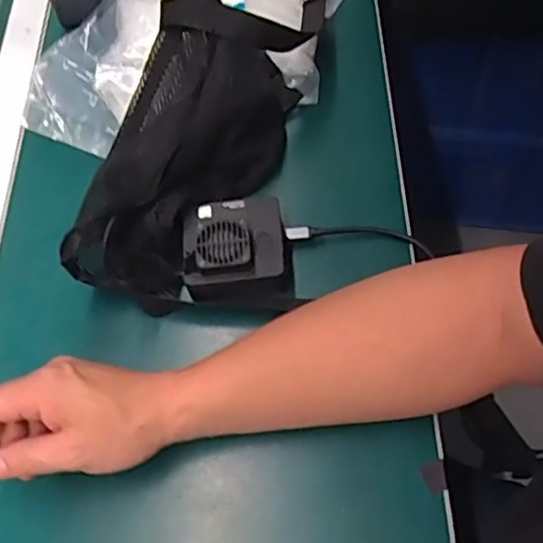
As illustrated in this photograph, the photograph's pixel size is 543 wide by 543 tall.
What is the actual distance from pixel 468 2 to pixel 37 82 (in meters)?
0.488

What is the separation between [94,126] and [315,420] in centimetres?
33.3

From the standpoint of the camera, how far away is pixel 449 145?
1072 mm

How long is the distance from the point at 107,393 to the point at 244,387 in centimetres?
8.5

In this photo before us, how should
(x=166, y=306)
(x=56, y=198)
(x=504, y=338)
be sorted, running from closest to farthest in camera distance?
(x=504, y=338), (x=166, y=306), (x=56, y=198)

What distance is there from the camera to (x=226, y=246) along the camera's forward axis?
0.474 metres

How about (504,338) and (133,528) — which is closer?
(504,338)

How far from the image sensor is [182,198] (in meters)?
0.492

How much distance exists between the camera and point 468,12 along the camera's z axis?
751mm

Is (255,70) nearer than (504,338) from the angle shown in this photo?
No

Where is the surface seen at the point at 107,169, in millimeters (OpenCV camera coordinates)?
(-128, -79, 498)

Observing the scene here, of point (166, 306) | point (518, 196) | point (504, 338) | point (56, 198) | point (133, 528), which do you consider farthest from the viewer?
point (518, 196)

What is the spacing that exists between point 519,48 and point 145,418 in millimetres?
712

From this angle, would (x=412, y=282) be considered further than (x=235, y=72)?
No

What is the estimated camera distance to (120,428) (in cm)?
39.9

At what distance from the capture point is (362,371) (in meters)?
0.408

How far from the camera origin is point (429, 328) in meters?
0.393

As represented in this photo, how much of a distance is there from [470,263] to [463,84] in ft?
1.954

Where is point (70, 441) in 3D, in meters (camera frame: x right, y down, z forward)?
(-0.123, 0.104, 0.394)

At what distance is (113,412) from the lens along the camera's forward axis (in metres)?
0.396

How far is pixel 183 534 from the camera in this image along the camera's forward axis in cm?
42.6

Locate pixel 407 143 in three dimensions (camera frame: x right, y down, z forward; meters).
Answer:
(0.224, -0.211, 1.053)

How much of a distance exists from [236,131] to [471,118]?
616 millimetres
